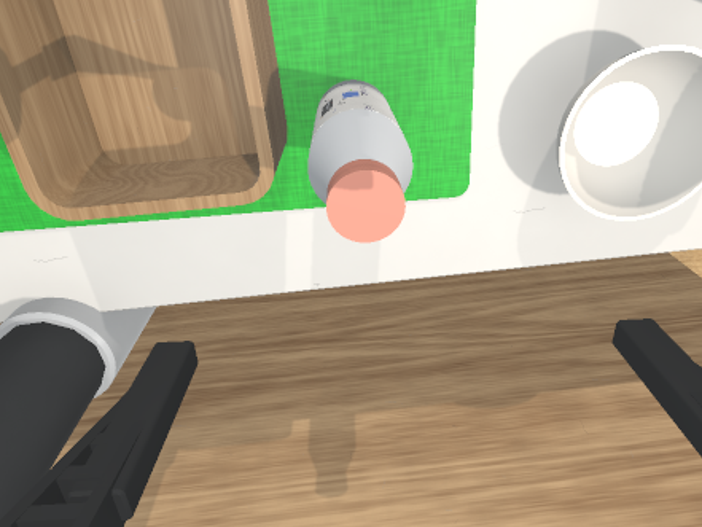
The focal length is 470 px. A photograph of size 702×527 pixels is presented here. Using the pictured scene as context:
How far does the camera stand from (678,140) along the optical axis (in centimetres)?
30.1

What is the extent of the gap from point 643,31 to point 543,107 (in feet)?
0.25

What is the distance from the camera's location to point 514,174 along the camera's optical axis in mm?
326

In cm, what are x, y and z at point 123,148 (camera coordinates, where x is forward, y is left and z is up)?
(30.6, 14.9, 7.6)

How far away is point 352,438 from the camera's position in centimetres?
61.4

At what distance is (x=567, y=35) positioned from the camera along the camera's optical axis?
27.9cm

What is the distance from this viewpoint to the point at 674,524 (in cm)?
48.2

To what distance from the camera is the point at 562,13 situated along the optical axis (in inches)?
10.70

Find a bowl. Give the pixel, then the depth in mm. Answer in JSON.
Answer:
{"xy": [647, 131], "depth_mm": 308}

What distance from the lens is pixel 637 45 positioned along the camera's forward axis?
282 mm

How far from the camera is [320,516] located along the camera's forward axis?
1.755 feet

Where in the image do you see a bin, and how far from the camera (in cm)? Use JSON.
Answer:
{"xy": [107, 10], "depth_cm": 26.3}

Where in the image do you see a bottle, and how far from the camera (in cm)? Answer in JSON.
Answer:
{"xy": [360, 144], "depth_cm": 18.8}

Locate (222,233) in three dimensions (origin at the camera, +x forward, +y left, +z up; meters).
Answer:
(0.345, 0.094, 0.024)
